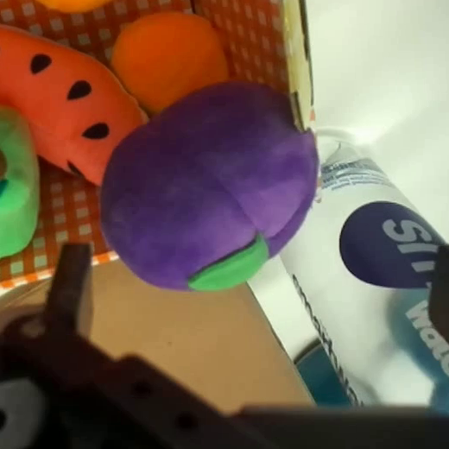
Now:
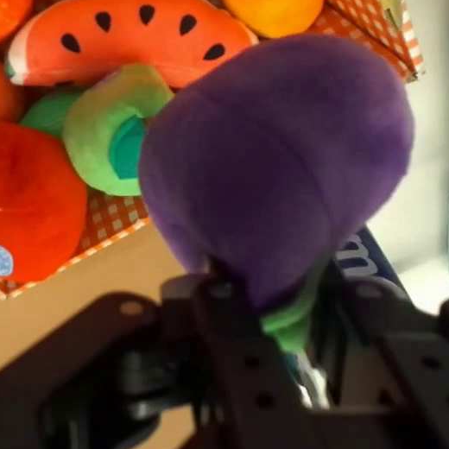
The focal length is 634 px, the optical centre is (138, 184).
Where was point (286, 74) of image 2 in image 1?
moved
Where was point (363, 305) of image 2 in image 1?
on the gripper
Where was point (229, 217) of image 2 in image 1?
moved
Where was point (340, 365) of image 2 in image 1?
on the gripper
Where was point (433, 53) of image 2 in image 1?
out of view
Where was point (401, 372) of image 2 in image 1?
on the gripper
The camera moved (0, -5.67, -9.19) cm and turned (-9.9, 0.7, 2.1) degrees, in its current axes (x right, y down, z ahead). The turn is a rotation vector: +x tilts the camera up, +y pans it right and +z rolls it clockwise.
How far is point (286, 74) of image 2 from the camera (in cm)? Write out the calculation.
In image 1: it moved, so can't triangulate
Depth by eye ≈ 14.1 cm
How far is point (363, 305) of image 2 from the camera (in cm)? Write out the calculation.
In image 1: it moves with the camera, so can't triangulate
Depth by eye ≈ 12.3 cm
